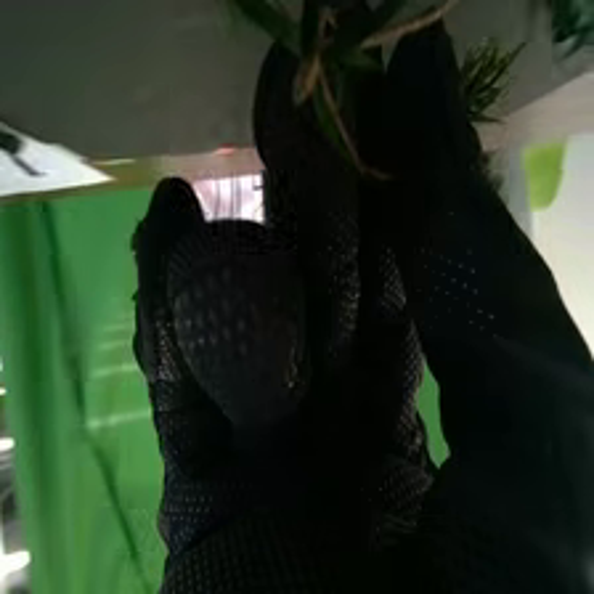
What's the camera depth reading for point <86, 51>?
Answer:
13.3cm
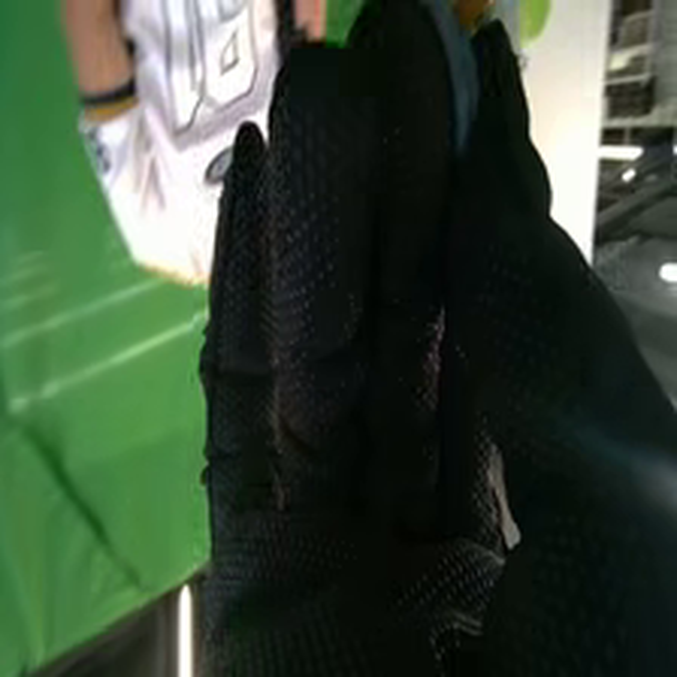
What's the camera depth reading for point <234, 55>?
Answer:
66.3cm
